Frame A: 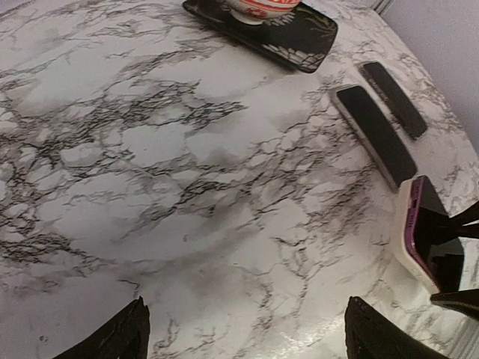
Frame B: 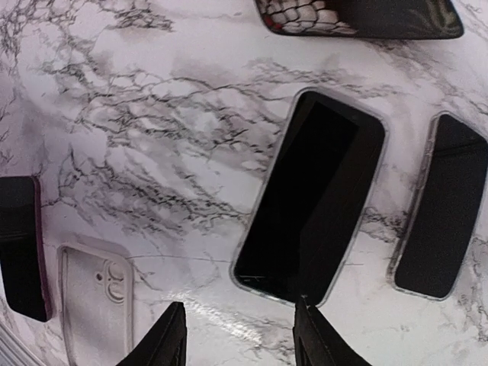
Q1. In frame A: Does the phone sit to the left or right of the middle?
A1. right

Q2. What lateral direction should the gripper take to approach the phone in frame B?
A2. left

